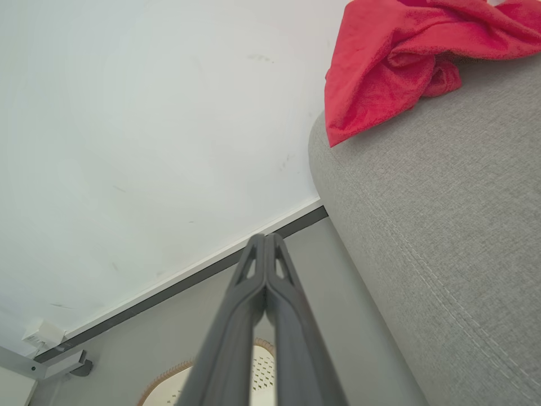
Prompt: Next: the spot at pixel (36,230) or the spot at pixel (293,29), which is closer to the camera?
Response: The spot at pixel (293,29)

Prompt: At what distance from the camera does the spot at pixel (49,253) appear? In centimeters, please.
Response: Approx. 72.0 cm

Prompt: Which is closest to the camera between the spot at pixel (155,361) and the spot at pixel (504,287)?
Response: The spot at pixel (504,287)

